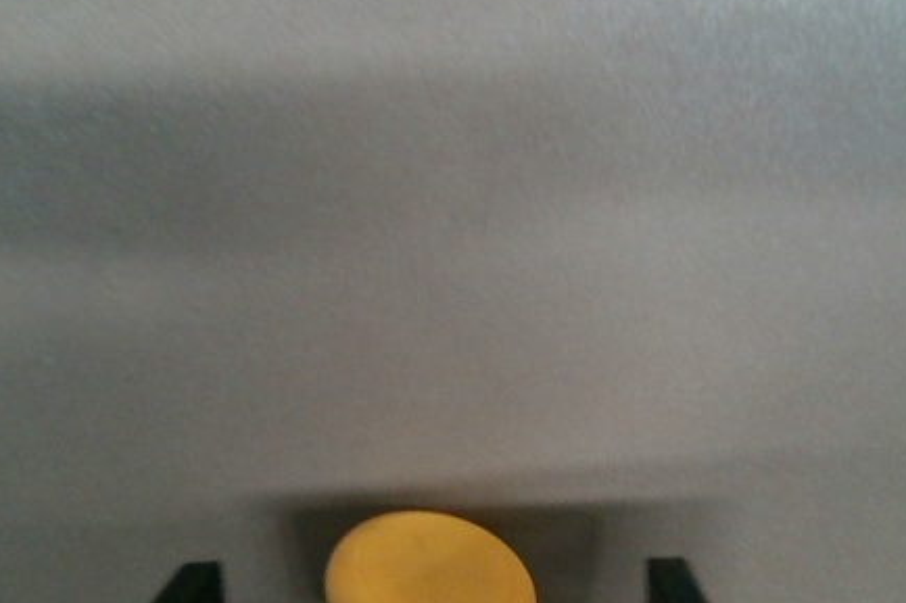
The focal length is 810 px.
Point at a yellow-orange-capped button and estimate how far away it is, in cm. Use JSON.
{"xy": [426, 587], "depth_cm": 14.6}
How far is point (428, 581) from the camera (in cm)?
14.7
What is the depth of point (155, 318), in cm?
15.1
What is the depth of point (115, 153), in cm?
14.2
